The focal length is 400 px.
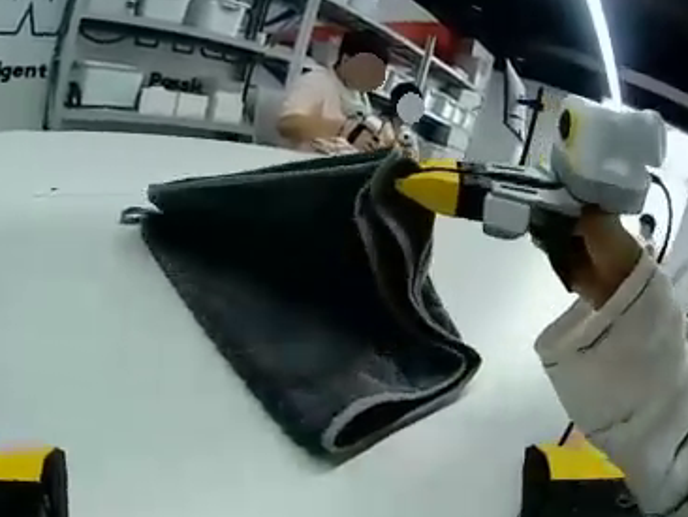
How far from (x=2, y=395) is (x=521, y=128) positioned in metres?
2.553

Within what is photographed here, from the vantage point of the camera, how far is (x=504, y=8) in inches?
156.14

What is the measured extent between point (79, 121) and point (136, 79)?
468 mm

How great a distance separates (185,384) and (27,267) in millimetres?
191

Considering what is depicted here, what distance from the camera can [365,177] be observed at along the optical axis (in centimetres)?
29.5

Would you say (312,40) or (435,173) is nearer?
(435,173)

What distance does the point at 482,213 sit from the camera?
0.268m

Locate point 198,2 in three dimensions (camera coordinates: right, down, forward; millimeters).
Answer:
(-908, -1742, 2148)

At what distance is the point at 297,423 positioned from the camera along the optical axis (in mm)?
212

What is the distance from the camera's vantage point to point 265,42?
305.2 centimetres

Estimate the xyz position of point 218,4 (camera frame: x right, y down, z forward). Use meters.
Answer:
(-0.760, -1.697, 2.155)

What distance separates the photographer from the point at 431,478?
20.6 centimetres

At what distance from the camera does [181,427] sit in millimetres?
184

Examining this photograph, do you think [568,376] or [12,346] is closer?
[12,346]

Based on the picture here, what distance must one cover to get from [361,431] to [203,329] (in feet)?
0.444

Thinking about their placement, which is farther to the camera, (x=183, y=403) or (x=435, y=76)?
(x=435, y=76)

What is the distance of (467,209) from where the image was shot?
0.271 m

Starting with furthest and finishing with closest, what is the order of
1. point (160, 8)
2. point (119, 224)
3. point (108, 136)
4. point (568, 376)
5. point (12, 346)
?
point (160, 8) → point (108, 136) → point (119, 224) → point (568, 376) → point (12, 346)

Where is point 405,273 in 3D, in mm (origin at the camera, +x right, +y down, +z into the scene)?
(48, 11, 310)

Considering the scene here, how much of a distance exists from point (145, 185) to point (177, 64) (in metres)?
2.895

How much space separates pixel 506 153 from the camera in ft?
16.704

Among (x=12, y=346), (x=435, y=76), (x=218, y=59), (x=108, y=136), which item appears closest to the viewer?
(x=12, y=346)

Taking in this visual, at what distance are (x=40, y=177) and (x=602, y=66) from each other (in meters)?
5.949
